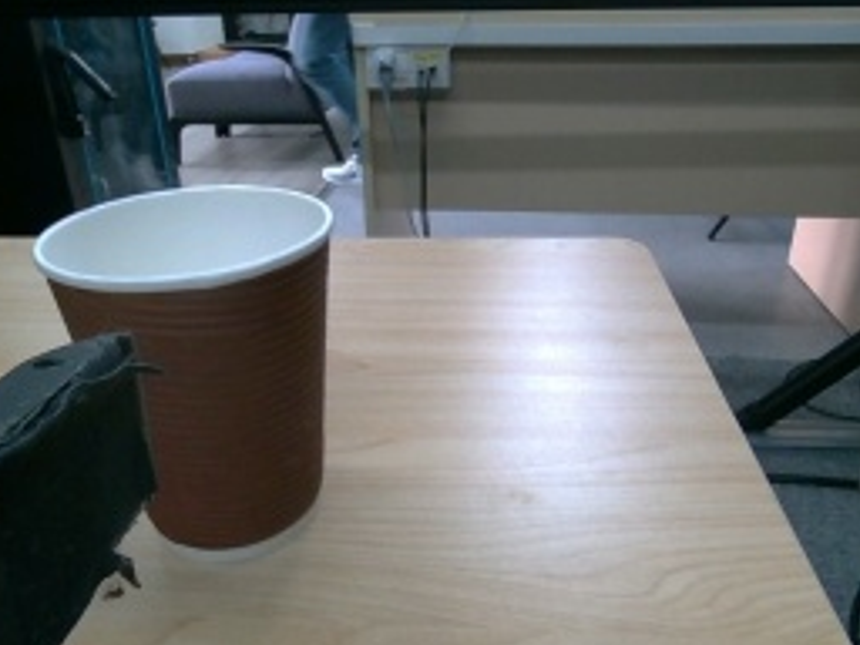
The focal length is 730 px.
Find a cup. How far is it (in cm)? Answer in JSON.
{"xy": [226, 307], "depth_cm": 19.6}
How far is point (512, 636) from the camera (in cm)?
21.8
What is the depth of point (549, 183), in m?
1.574
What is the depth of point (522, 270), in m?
0.474
